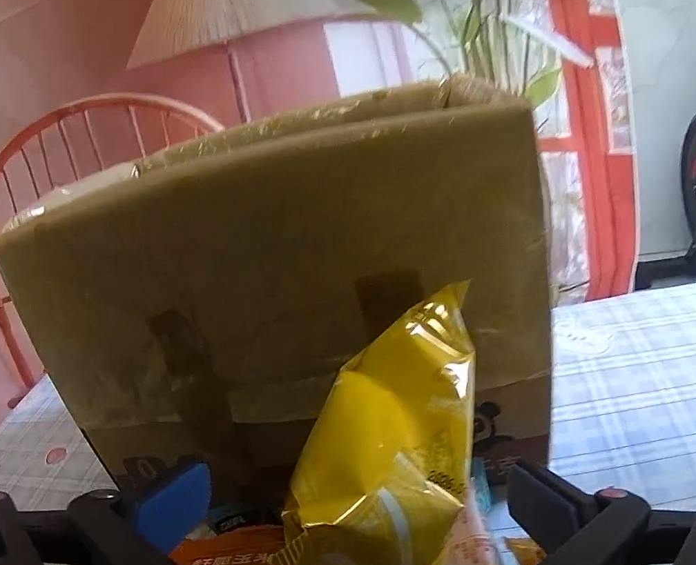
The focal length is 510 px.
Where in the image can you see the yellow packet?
(388, 466)

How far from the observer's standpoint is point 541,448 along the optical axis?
10.76 inches

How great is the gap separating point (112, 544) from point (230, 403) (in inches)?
8.16

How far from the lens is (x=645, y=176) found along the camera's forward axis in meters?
1.454

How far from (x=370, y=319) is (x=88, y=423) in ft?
0.664

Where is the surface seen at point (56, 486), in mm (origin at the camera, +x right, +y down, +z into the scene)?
(-259, 173, 377)

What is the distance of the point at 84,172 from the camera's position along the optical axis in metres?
0.554

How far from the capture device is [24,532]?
0.066 m

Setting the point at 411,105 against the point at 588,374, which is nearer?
the point at 588,374

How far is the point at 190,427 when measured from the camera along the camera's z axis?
0.286 m

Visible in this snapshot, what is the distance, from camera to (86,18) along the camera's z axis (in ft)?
1.599

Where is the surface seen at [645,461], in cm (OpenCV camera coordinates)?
(18.5, 10.7, 26.7)

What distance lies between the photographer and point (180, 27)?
0.513 m

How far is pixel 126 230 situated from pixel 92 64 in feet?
1.326

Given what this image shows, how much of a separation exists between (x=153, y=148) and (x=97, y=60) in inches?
5.18

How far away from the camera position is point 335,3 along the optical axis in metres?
0.528

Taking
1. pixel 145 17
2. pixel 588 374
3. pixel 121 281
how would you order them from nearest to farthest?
1. pixel 121 281
2. pixel 588 374
3. pixel 145 17

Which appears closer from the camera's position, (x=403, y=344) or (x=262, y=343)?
(x=403, y=344)
